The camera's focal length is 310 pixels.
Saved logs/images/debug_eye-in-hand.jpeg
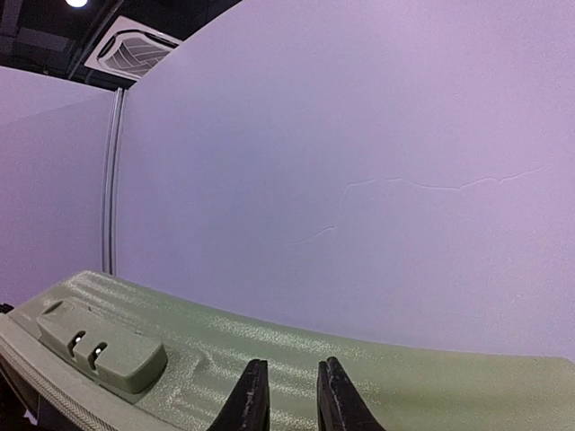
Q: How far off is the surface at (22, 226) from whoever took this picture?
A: 51.6 centimeters.
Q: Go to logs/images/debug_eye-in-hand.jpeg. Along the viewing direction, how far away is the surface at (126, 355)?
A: 13.8 centimeters.
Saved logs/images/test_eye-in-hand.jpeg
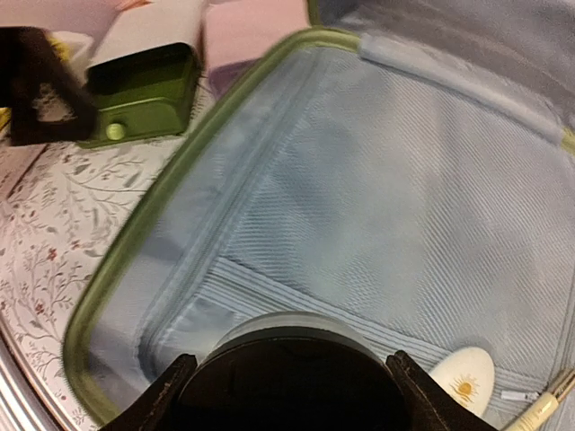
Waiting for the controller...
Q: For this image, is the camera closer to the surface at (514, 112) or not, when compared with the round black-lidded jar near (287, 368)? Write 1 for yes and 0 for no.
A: 0
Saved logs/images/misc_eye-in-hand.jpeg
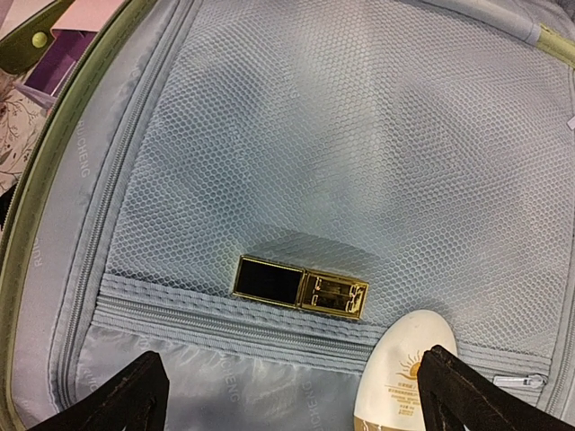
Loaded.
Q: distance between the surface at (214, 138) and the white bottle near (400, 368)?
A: 18.1 centimeters.
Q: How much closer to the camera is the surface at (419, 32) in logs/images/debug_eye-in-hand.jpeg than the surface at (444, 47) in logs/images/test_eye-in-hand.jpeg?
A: 6.9 centimeters.
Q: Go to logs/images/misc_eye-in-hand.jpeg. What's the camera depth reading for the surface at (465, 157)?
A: 17.7 centimeters.
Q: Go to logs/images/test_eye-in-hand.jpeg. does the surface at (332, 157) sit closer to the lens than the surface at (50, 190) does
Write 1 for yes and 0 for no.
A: 1
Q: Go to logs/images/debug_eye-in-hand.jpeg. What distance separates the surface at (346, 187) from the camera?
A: 30.2 centimeters.
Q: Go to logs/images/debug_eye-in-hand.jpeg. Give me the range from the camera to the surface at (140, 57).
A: 224.8 centimeters.
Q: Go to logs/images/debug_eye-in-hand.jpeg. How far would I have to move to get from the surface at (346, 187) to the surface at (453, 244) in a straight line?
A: 11.9 centimeters.
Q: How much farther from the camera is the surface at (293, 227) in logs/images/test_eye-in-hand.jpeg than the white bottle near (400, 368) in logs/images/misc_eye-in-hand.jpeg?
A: 8.9 centimeters.
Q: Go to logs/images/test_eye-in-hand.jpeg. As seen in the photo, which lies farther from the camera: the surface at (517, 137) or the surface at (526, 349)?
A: The surface at (517, 137).
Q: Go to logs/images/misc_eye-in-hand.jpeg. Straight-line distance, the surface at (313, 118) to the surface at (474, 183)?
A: 11.5 centimeters.
